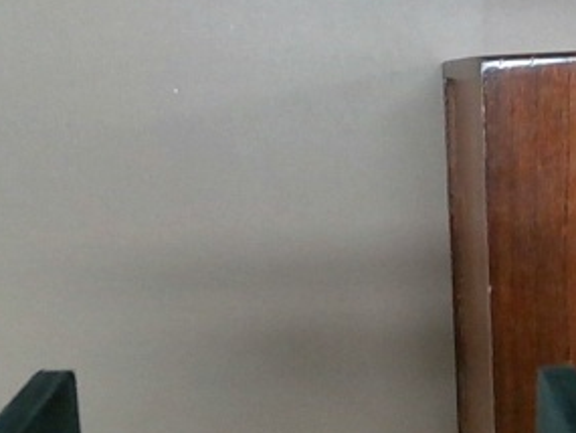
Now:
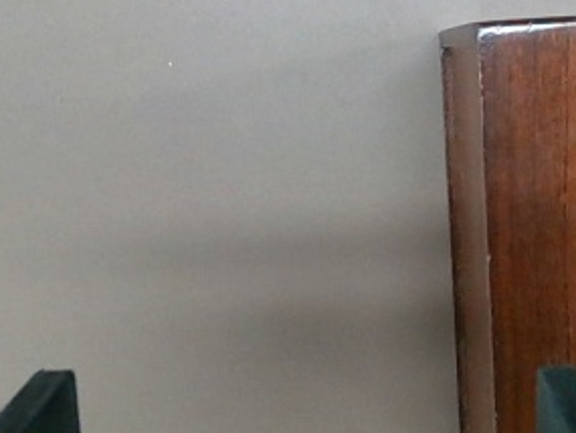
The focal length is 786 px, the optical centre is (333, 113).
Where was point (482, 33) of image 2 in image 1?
[484, 67]
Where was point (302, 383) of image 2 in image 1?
[301, 410]
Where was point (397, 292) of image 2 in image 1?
[397, 320]
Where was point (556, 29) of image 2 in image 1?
[558, 64]
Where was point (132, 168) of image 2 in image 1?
[136, 193]
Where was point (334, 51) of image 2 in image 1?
[338, 80]
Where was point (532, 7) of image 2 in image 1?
[534, 38]
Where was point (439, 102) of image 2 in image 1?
[441, 131]
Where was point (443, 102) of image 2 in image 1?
[445, 131]
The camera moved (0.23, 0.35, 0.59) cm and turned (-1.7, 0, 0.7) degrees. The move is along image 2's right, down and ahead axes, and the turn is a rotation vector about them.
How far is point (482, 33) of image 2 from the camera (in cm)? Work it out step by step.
In image 1: (484, 67)
Lens distortion: small
Without the rotation = (484, 67) rotated by (1.7, 0, -0.7) degrees = (484, 42)
Disparity in y = 42 - 33 = 9 px, too small to triangulate
Estimated depth ≈ 36.9 cm
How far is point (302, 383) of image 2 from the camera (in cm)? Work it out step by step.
In image 1: (301, 410)
Lens distortion: small
Without the rotation = (301, 410) rotated by (1.7, 0, -0.7) degrees = (305, 384)
Disparity in x = 305 - 302 = 3 px, too small to triangulate
Estimated depth ≈ 60.1 cm
